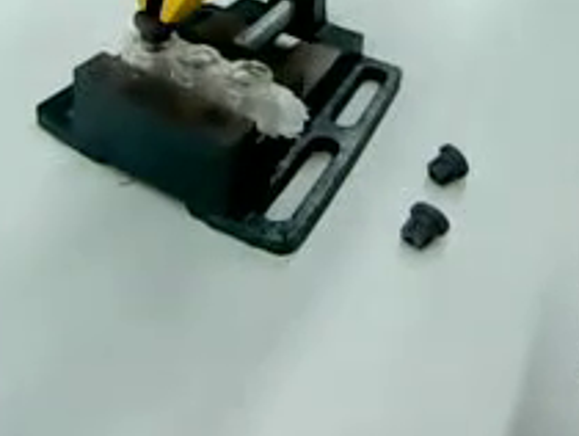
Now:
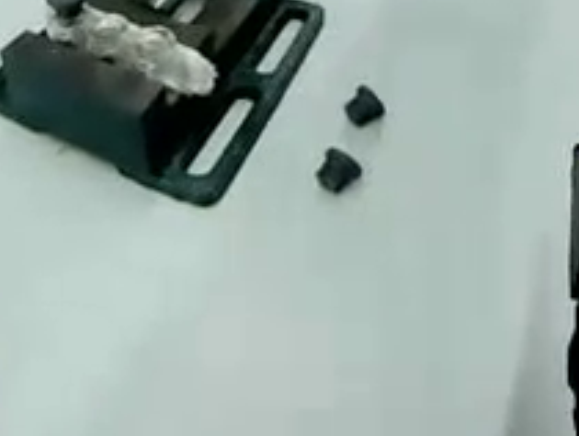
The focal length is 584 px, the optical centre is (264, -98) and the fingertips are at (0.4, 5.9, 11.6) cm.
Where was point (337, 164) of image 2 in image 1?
[425, 219]
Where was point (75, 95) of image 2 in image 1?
[150, 126]
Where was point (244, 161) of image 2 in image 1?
[323, 212]
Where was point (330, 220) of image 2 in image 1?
[413, 276]
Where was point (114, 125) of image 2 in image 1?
[191, 161]
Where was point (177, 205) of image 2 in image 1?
[252, 251]
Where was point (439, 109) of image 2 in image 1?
[519, 172]
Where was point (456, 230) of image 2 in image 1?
[539, 289]
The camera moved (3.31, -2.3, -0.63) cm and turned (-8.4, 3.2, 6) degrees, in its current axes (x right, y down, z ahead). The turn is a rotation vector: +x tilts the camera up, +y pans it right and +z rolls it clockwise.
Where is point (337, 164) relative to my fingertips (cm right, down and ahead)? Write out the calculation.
Same point in image 1: (425, 219)
Lens distortion: too large to triangulate
Estimated depth ≈ 23.0 cm
Right of the camera ≈ 3.1 cm
Down from the camera ≈ 11.2 cm
Offset = (right, down, depth) - fingertips = (3.1, 11.2, 23.0) - (0.4, 5.9, 11.6) = (2.7, 5.3, 11.4) cm
Would the fingertips close on that exact spot? no
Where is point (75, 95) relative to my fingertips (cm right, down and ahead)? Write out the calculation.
Same point in image 1: (150, 126)
Lens distortion: too large to triangulate
Estimated depth ≈ 22.5 cm
Right of the camera ≈ -7.9 cm
Down from the camera ≈ 8.0 cm
Offset = (right, down, depth) - fingertips = (-7.9, 8.0, 22.5) - (0.4, 5.9, 11.6) = (-8.3, 2.1, 10.9) cm
Would the fingertips close on that exact spot? no
